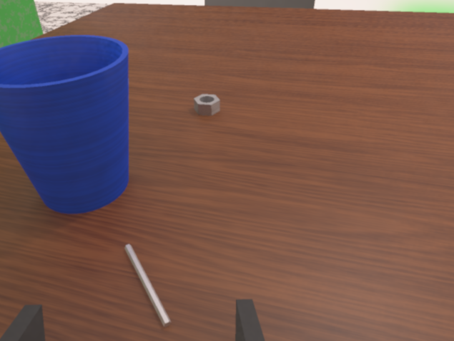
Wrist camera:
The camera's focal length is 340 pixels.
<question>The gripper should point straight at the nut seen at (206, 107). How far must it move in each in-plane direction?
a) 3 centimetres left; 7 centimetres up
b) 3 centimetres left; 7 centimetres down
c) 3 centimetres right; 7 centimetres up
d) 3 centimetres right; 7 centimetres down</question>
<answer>c</answer>
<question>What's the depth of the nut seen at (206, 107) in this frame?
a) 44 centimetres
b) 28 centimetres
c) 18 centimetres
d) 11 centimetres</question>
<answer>b</answer>
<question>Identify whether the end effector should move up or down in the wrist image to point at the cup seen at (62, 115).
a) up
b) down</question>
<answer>a</answer>
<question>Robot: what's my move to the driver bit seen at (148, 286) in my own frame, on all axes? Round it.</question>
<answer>0 centimetres right; 0 centimetres up; 2 centimetres forward</answer>
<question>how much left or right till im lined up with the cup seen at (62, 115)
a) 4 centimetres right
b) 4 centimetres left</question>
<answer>b</answer>
